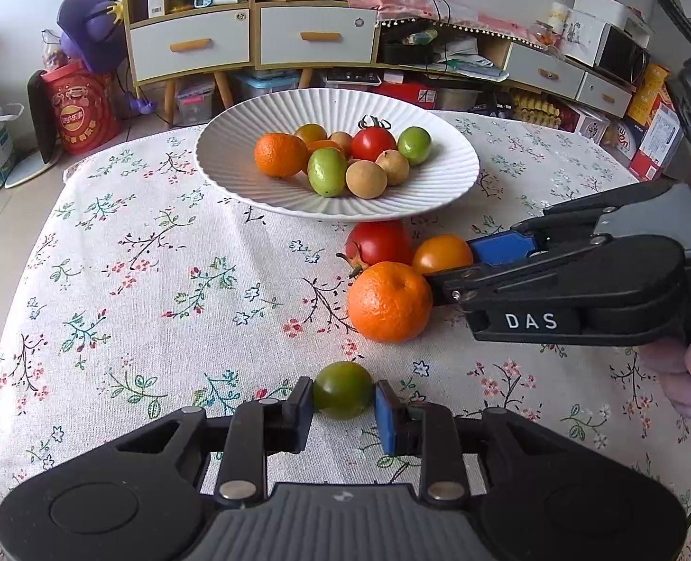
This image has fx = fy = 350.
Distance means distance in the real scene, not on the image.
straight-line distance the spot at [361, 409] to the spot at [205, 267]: 12.7 centimetres.
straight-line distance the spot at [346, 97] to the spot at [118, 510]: 34.0 centimetres.
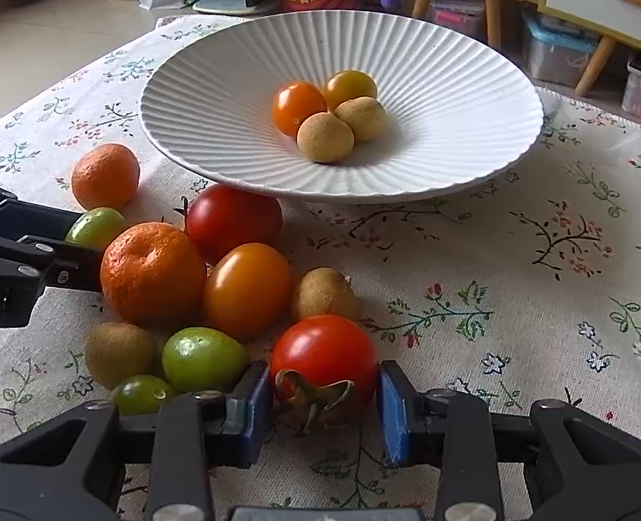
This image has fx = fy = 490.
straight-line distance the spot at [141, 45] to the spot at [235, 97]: 18.8 centimetres.
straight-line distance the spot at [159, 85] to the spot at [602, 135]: 27.0 centimetres.
